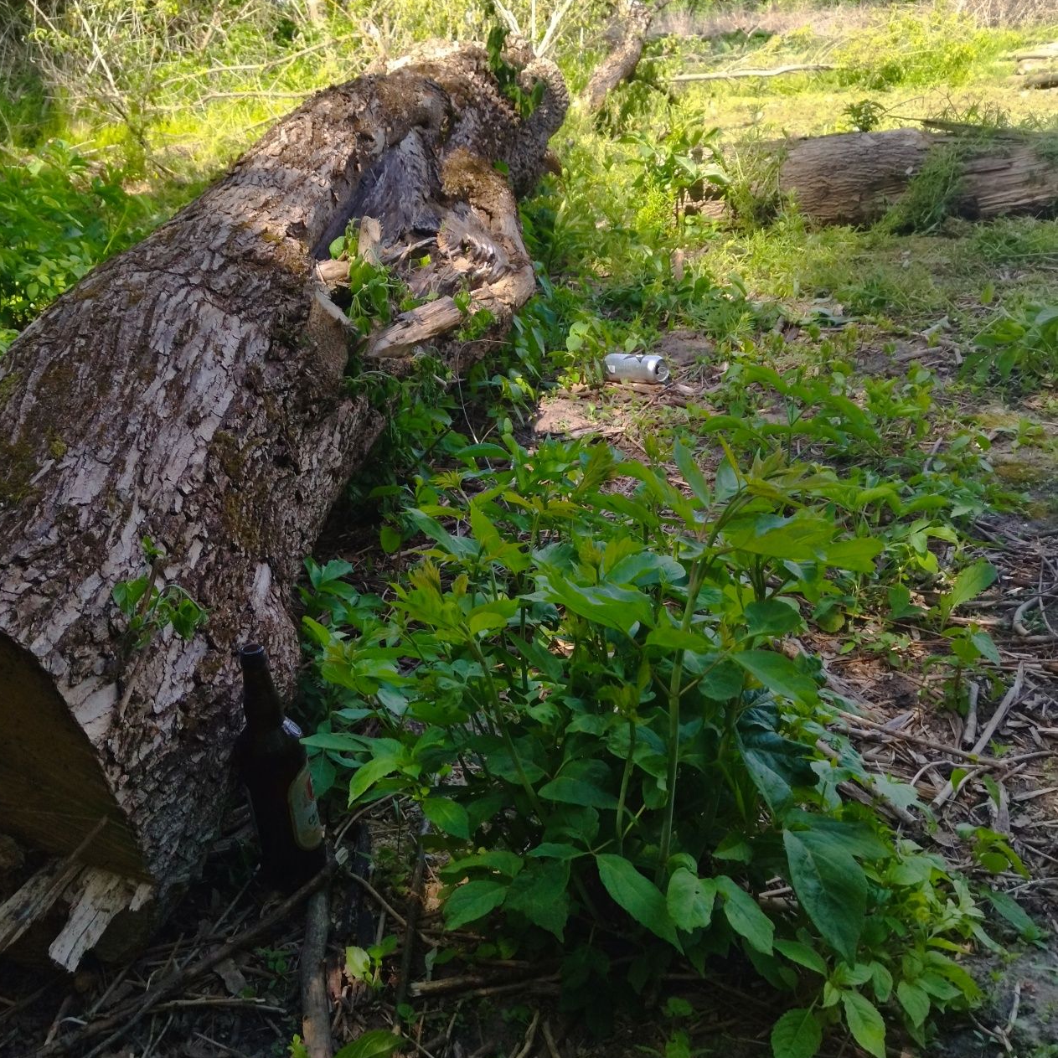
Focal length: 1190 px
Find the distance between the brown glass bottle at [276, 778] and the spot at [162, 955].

24 cm.

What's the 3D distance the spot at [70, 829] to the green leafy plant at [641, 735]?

64 cm.

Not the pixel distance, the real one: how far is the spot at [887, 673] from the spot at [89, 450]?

112 cm.

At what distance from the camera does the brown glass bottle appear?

141 cm.

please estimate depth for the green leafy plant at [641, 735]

120 cm.

